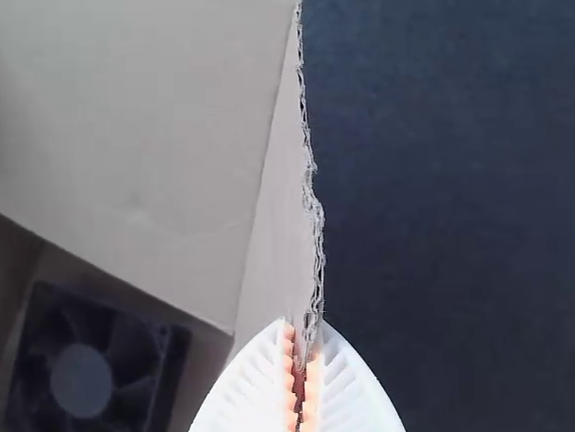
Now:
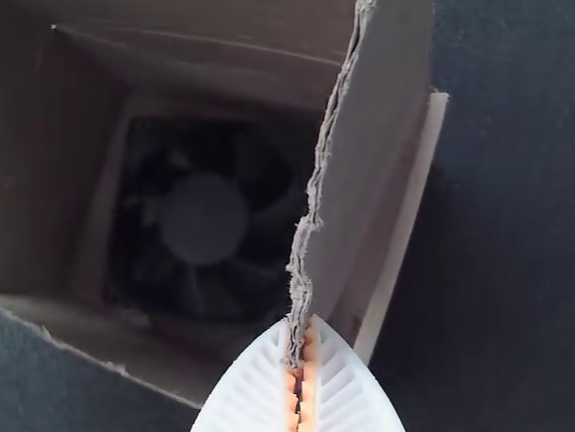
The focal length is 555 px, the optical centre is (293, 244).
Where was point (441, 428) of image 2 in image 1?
out of view
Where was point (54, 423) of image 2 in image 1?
out of view
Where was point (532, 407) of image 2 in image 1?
out of view
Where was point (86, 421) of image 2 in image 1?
out of view
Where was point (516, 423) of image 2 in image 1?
out of view
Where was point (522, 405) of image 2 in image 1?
out of view
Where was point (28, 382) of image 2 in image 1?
out of view
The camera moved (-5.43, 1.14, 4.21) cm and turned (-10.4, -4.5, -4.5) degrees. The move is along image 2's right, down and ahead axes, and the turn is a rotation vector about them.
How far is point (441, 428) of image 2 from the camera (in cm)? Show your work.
Same point in image 1: out of view, so can't triangulate
Depth by eye: about 24.2 cm
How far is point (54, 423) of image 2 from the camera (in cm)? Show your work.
Same point in image 1: out of view, so can't triangulate
Depth by eye: about 27.9 cm
